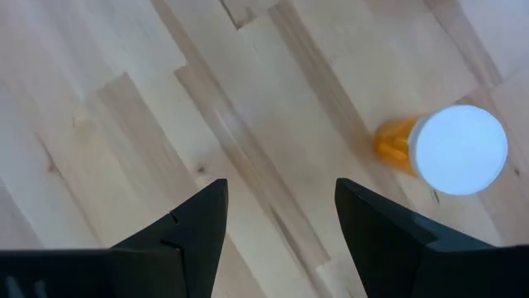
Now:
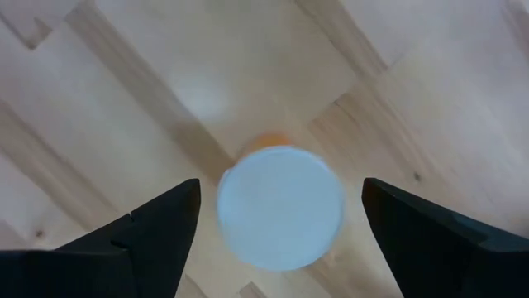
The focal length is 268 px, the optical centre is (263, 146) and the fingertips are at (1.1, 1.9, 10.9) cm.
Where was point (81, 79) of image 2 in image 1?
[269, 55]
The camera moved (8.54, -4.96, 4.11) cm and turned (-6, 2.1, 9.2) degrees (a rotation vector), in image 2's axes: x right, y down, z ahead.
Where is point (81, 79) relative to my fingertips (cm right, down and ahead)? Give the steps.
Match in image 1: (269, 55)
Lens distortion: small
Without the rotation = (269, 55) rotated by (6, -2.1, -9.2) degrees = (242, 23)
Shift in x = 242 - 81 = 161 px
Pixels from centre = 242 - 263 = -21 px
Depth = (focal length × move right - pixels from centre × move ahead) / shift = (268 × 8.54 - (-21) × 4.11) / 161 = (2288.72 - (-86.31)) / 161 = 2375.03 / 161 = 14.8 cm
Right of the camera ≈ -10.2 cm
Down from the camera ≈ -3.8 cm
Offset = (right, down, depth) - fingertips = (-10.2, -3.8, 14.8) - (1.1, 1.9, 10.9) = (-11.3, -5.7, 3.9) cm
Between the fingers? no
